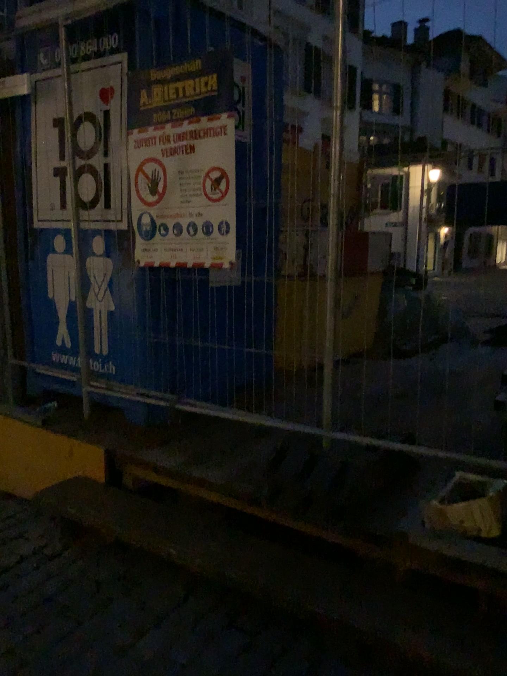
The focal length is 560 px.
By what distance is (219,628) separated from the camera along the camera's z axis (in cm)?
204

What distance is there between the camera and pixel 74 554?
263 centimetres

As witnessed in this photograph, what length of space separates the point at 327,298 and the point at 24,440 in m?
2.17

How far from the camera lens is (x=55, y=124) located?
305 centimetres

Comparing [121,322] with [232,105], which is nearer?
[232,105]

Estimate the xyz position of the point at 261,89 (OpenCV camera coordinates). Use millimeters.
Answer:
(51, -1366, 3189)

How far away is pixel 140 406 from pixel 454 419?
1.69m

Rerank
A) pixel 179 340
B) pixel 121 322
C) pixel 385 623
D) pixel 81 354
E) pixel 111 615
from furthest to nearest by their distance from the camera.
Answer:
1. pixel 81 354
2. pixel 121 322
3. pixel 179 340
4. pixel 111 615
5. pixel 385 623

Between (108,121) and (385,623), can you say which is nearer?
(385,623)

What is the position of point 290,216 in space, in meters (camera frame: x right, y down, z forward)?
(0.15, -0.44, 2.14)

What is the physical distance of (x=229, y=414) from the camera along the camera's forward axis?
235 centimetres

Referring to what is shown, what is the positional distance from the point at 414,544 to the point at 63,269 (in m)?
2.30

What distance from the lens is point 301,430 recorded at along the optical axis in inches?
87.0

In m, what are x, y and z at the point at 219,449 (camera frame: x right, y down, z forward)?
(-0.16, 0.58, 2.75)

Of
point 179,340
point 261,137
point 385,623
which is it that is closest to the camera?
point 385,623

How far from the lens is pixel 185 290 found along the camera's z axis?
2723 mm

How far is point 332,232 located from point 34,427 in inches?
83.3

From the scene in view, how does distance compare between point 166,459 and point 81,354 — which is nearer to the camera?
point 166,459

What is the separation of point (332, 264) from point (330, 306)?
0.16 m

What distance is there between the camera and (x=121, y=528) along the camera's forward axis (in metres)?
2.41

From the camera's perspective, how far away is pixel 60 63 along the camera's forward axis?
297 cm

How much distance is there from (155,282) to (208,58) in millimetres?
1030

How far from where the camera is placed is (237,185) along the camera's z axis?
10.9ft
